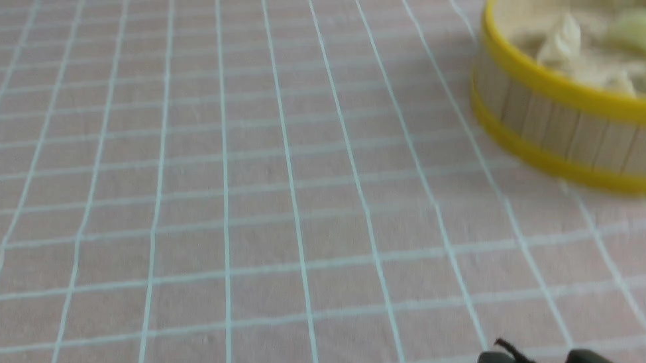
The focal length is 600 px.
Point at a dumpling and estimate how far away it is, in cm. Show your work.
Pixel: (560, 47)
Endpoints: (548, 35), (579, 51)
Span in pixels = √((579 − 548)² + (51 − 35)²) = 35 px
Actual span ≈ 2.9 cm
Distance from the camera = focal length × actual span ÷ span in pixels = 600 × 2.9 ÷ 35 = 49.7 cm
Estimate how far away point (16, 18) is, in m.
0.641
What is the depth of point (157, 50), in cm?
58.1
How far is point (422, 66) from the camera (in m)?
0.544
